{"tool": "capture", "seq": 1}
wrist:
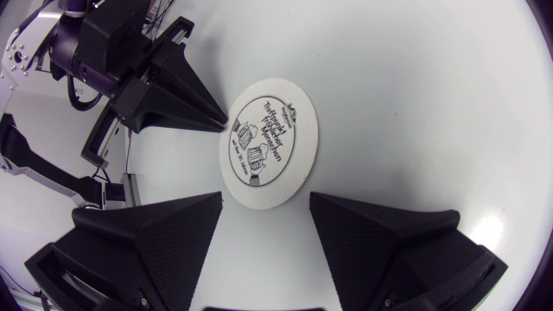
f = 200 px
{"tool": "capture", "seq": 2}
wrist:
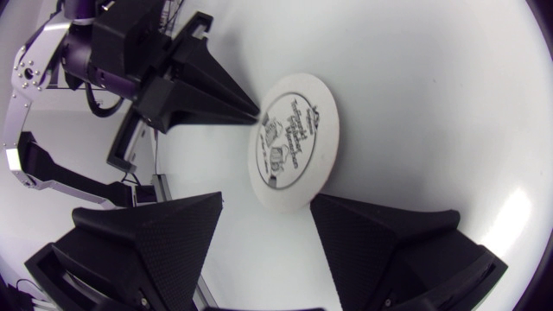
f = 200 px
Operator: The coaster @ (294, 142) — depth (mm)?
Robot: 127 mm
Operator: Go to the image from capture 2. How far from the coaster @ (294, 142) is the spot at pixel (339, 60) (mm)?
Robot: 61 mm
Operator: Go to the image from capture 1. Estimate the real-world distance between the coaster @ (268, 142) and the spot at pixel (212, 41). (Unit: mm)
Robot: 181 mm
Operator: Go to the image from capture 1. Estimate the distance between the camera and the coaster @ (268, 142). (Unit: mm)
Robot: 143 mm
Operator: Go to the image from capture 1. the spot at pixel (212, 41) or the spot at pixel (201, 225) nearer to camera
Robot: The spot at pixel (201, 225)
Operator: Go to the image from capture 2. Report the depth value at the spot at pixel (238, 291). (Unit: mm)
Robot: 199 mm
